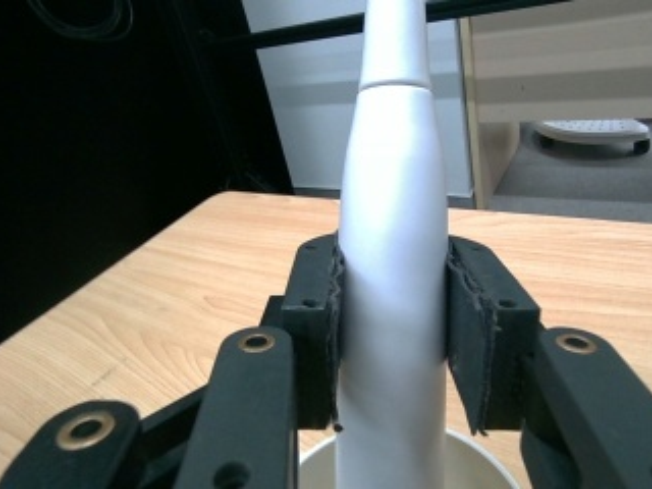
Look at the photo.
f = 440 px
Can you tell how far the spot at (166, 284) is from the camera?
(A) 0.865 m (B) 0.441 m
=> B
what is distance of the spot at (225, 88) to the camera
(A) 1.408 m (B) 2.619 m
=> A
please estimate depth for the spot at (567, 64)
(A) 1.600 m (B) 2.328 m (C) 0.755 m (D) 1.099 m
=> D
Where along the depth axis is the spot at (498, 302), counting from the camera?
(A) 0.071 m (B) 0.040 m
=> A
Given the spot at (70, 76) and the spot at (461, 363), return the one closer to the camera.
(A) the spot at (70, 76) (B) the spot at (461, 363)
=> B
